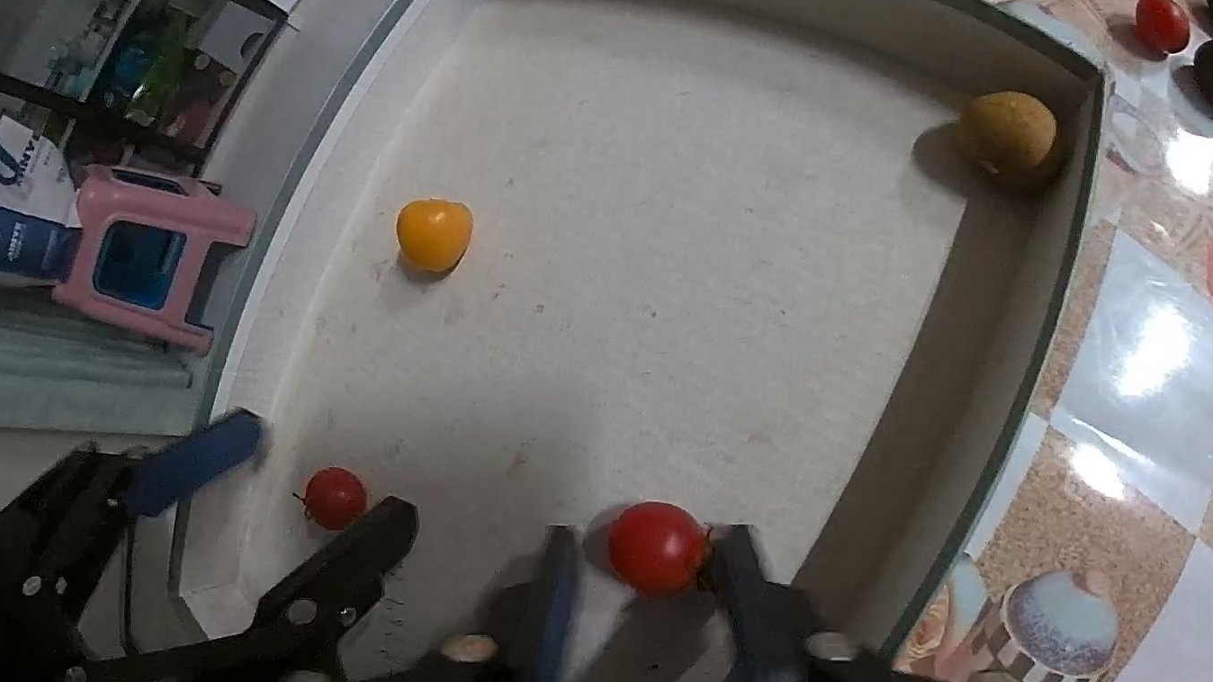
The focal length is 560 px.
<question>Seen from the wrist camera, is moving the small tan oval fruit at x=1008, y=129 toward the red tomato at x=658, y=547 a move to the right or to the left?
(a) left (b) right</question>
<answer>(a) left</answer>
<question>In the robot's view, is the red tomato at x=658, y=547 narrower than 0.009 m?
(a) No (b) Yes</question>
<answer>(a) No</answer>
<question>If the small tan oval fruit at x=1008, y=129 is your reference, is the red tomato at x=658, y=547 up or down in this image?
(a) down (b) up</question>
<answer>(a) down</answer>
